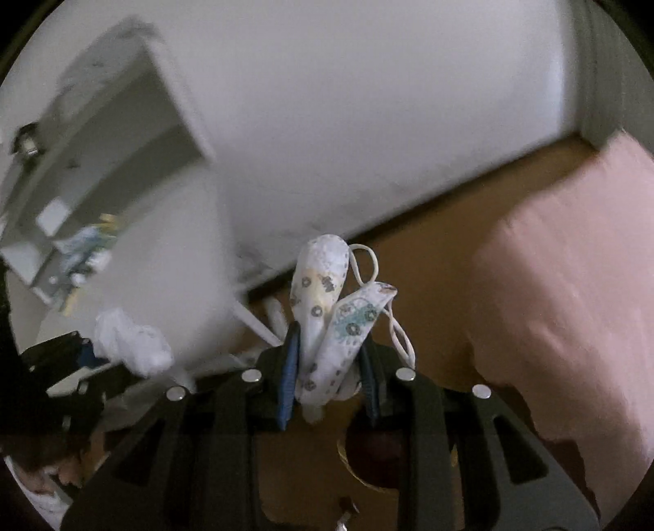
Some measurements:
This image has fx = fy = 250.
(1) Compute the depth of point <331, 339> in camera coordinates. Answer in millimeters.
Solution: Approx. 94 millimeters
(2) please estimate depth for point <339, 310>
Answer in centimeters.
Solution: Approx. 10 centimeters
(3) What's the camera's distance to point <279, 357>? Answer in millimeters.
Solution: Approx. 87 millimeters
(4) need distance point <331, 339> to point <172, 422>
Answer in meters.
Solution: Approx. 0.06 meters
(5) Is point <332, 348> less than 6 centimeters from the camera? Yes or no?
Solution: No
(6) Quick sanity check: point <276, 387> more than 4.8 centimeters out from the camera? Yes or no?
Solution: Yes
